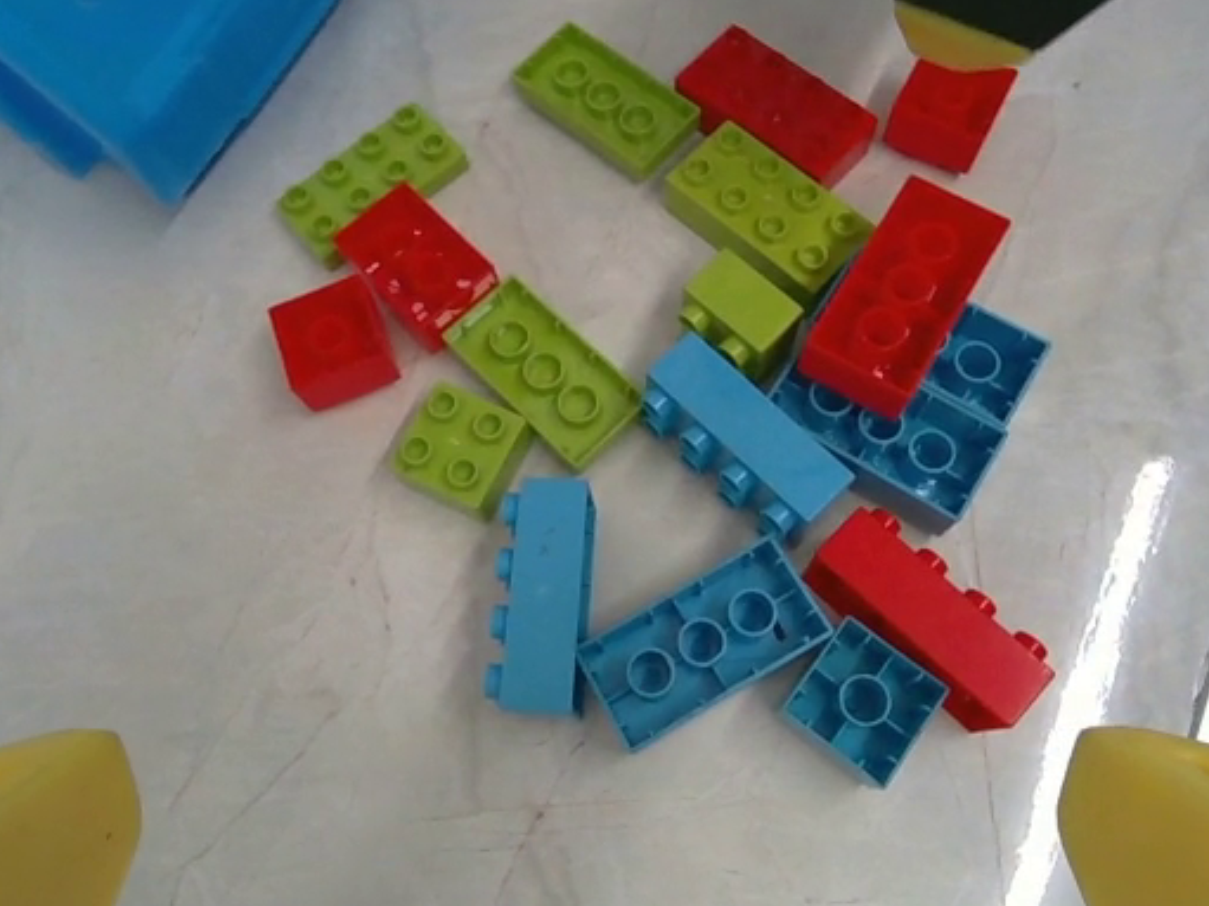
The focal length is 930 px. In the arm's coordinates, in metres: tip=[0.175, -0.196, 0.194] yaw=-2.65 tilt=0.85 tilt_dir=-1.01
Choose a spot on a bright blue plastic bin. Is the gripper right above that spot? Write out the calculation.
Bright blue plastic bin: at (112, 5)
Spot straight below the gripper: (648, 800)
Error right in the image ≈ -0.207 m
Error up in the image ≈ 0.300 m
Image right, in the arm's axes = (cos(yaw), sin(yaw)) = (cos(-2.65), sin(-2.65)) = (-0.882, -0.472)
Image up, in the arm's axes = (-sin(yaw), cos(yaw)) = (0.472, -0.882)
Move = error right × image right + error up × image up = -0.207 × (-0.882, -0.472) + 0.300 × (0.472, -0.882) = (0.324, -0.167) m
New position = tip + move = (0.175, -0.196) + (0.324, -0.167) = (0.499, -0.363) m
Distance to move = √(0.324² + (-0.167)²) = 0.365 m
Lined up (within 0.02 m)? 0.365 ≥ 0.02, so no
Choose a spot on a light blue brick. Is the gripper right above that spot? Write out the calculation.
Light blue brick: at (741, 620)
Spot straight below the gripper: (648, 800)
Error right in the image ≈ 0.027 m
Error up in the image ≈ 0.047 m
Image right, in the arm's axes = (cos(yaw), sin(yaw)) = (cos(-2.65), sin(-2.65)) = (-0.882, -0.472)
Image up, in the arm's axes = (-sin(yaw), cos(yaw)) = (0.472, -0.882)
Move = error right × image right + error up × image up = 0.027 × (-0.882, -0.472) + 0.047 × (0.472, -0.882) = (-0.002, -0.054) m
New position = tip + move = (0.175, -0.196) + (-0.002, -0.054) = (0.173, -0.250) m
Distance to move = √((-0.002)² + (-0.054)²) = 0.054 m
Lined up (within 0.02 m)? 0.054 ≥ 0.02, so no
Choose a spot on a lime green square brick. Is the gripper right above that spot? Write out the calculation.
Lime green square brick: at (457, 450)
Spot straight below the gripper: (648, 800)
Error right in the image ≈ -0.054 m
Error up in the image ≈ 0.098 m
Image right, in the arm's axes = (cos(yaw), sin(yaw)) = (cos(-2.65), sin(-2.65)) = (-0.882, -0.472)
Image up, in the arm's axes = (-sin(yaw), cos(yaw)) = (0.472, -0.882)
Move = error right × image right + error up × image up = -0.054 × (-0.882, -0.472) + 0.098 × (0.472, -0.882) = (0.094, -0.061) m
New position = tip + move = (0.175, -0.196) + (0.094, -0.061) = (0.269, -0.257) m
Distance to move = √(0.094² + (-0.061)²) = 0.112 m
Lined up (within 0.02 m)? 0.112 ≥ 0.02, so no
